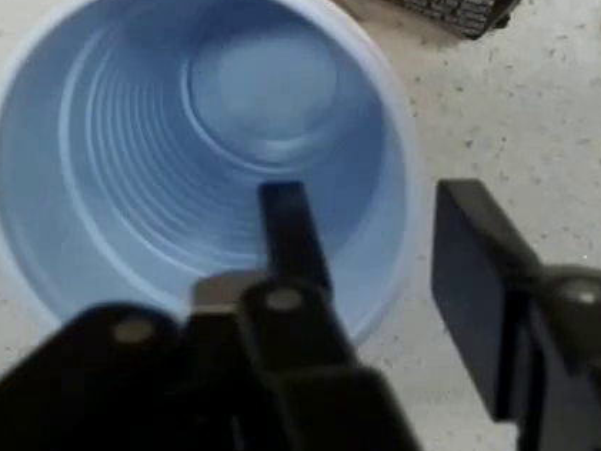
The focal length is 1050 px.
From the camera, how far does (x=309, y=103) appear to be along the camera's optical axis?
319mm

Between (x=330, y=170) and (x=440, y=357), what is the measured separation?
3.36 inches

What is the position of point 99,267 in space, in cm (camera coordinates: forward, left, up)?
(24.4, 4.8, -1.0)

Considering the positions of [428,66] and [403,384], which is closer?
[428,66]

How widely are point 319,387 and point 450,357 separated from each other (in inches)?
10.21

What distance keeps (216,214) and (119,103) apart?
0.05m

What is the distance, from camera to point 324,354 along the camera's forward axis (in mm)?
117

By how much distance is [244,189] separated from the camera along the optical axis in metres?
0.32

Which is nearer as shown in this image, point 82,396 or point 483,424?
point 82,396

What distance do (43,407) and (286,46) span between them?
0.22m

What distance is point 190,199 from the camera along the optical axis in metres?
0.30

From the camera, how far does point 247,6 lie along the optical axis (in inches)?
12.03

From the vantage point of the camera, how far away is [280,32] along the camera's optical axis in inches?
12.27

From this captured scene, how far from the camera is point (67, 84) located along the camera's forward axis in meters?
0.24

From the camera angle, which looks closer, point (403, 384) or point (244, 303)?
point (244, 303)

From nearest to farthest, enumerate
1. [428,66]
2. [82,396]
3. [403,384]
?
[82,396]
[428,66]
[403,384]

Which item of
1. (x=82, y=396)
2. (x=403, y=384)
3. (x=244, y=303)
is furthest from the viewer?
(x=403, y=384)

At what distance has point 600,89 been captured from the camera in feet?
1.06

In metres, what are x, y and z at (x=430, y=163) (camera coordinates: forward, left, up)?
(0.338, -0.040, 0.020)

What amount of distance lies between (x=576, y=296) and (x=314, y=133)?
0.637 feet

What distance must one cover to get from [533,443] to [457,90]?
0.20 metres

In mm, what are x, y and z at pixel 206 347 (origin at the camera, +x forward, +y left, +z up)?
(127, 12, -15)

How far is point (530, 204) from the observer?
33.7cm
